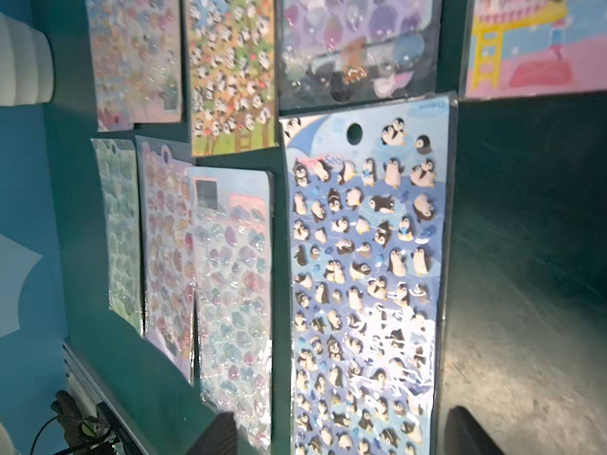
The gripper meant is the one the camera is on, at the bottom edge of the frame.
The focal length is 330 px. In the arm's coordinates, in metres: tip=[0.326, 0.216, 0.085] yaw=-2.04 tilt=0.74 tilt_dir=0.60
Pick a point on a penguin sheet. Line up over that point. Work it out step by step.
Penguin sheet: pixel (365, 158)
Spot straight below the gripper: (440, 351)
Offset right in the picture ≈ -0.040 m
Offset up in the picture ≈ 0.083 m
Picture right, in the arm's axes = (cos(yaw), sin(yaw)) = (cos(-2.04), sin(-2.04)) = (-0.452, -0.892)
Picture up, in the arm's axes = (-sin(yaw), cos(yaw)) = (0.892, -0.452)
Move = offset right · picture right + offset up · picture up = -0.040 · (-0.452, -0.892) + 0.083 · (0.892, -0.452) = (0.092, -0.002) m
Goal = tip + move = (0.326, 0.216) + (0.092, -0.002) = (0.418, 0.214) m
Distance to move = √(0.092² + (-0.002)²) = 0.092 m
Lined up before the move (within 0.02 m)? 0.092 ≥ 0.02, so no
